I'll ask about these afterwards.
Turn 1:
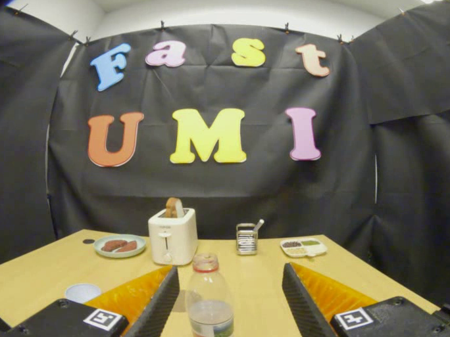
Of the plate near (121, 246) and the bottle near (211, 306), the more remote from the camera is the plate.
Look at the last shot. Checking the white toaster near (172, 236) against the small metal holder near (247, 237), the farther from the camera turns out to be the small metal holder.
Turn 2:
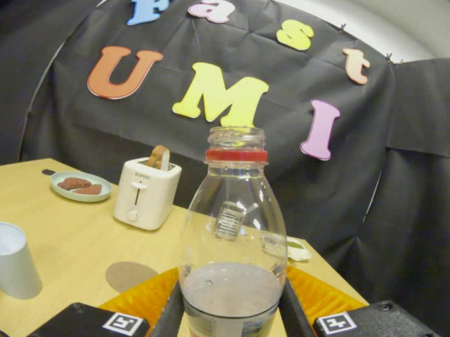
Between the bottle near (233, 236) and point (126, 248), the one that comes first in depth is the bottle near (233, 236).
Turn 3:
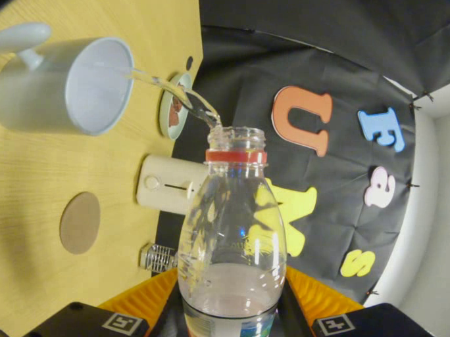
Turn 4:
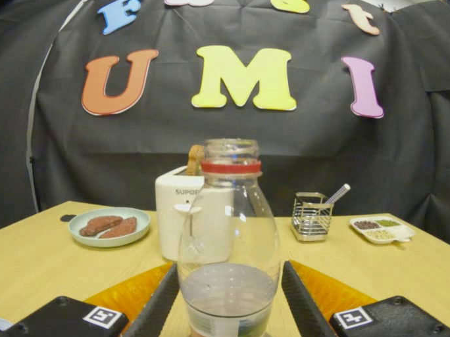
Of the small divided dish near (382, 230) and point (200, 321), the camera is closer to point (200, 321).
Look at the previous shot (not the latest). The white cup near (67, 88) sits 10.0 cm from the camera.
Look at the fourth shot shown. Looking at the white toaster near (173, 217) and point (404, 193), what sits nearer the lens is the white toaster near (173, 217).
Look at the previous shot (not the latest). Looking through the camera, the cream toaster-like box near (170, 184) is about 46.3 cm away.
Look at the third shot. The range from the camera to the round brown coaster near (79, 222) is 25.0 cm.
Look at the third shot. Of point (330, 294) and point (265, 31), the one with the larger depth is point (265, 31).
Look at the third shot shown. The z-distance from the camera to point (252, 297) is 8.8 cm.
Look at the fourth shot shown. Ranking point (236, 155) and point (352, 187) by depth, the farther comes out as point (352, 187).
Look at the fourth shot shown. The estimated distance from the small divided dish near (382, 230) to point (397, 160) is 44.1 cm.
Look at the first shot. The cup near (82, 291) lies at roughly 28.1 cm from the camera.
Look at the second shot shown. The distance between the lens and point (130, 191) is 46.3 cm.
